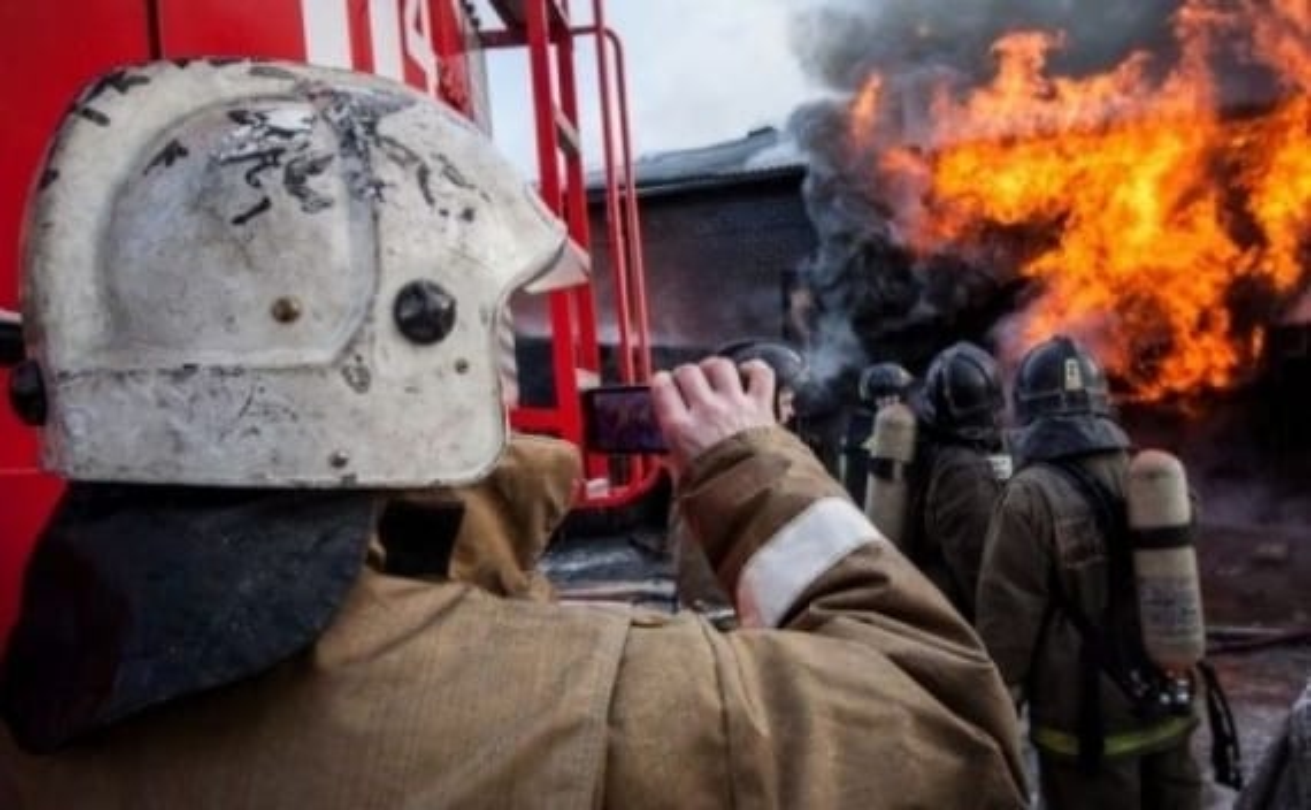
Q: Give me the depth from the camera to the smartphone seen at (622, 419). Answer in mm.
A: 1271 millimeters.
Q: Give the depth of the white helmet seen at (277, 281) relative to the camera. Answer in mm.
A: 1039 millimeters.
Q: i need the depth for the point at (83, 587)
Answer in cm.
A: 100.3 centimeters.
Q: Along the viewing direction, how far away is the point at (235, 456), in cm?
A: 103.1 centimeters.
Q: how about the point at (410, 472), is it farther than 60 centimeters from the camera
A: Yep.
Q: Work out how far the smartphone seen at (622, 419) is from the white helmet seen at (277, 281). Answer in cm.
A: 31.9 centimeters.
